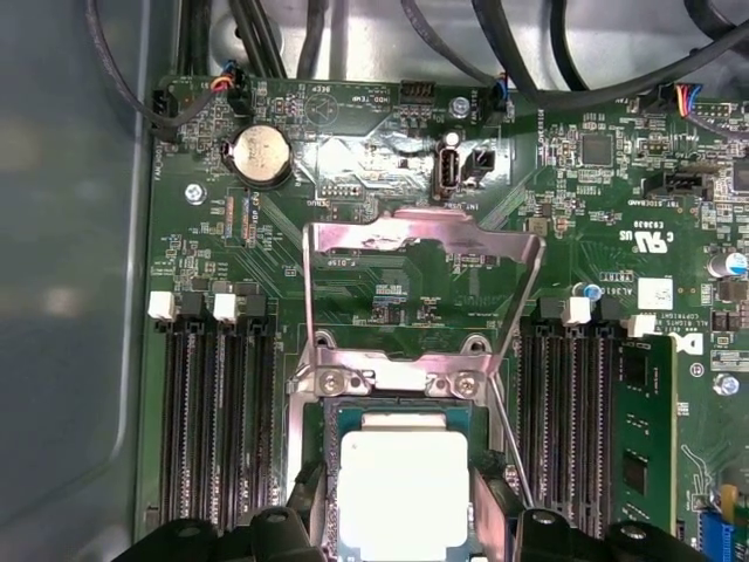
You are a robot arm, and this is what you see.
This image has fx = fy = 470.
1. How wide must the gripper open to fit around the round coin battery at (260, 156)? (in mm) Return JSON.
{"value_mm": 23}
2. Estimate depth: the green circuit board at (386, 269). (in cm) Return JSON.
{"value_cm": 16.8}
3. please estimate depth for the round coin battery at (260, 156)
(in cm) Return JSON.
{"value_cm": 16.2}
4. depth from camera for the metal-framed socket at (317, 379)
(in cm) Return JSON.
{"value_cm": 15.8}
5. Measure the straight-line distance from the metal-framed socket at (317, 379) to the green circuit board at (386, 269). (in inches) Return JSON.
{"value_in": 1.8}
